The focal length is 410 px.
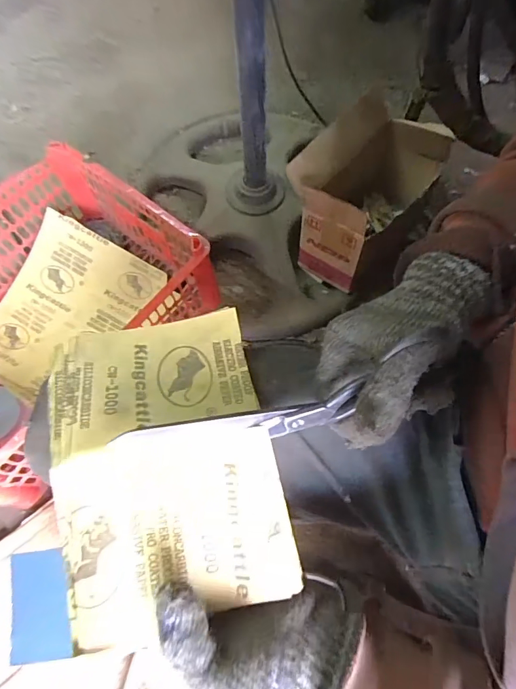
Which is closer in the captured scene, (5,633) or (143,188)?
(5,633)

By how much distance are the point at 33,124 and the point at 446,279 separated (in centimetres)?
89.4

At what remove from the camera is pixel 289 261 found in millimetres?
708

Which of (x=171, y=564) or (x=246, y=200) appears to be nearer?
(x=171, y=564)

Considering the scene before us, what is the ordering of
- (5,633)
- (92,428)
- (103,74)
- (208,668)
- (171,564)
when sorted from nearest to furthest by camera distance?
(208,668) → (171,564) → (92,428) → (5,633) → (103,74)

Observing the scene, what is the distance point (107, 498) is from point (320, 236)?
470 millimetres

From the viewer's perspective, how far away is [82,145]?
2.772 feet

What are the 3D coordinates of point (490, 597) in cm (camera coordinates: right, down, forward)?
(13.2, 14.5, 21.7)

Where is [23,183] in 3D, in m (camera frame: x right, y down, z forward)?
(-0.341, -0.229, 0.628)

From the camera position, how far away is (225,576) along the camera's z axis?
25.8 cm

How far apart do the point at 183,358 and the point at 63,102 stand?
0.801 meters

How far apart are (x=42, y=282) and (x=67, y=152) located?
0.199 m

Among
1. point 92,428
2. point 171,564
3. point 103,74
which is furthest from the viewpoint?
point 103,74

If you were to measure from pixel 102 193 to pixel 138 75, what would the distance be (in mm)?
396

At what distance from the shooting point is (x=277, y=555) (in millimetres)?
265

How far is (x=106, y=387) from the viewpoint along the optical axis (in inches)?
12.38

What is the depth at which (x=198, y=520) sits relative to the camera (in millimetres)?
271

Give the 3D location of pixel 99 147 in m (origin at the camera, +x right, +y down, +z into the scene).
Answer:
(-0.310, -0.381, 0.852)

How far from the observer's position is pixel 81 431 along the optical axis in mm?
285

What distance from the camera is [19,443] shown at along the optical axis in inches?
19.19

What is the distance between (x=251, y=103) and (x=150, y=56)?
52.9 centimetres

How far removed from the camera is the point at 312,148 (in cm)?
57.2

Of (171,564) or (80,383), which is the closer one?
(171,564)
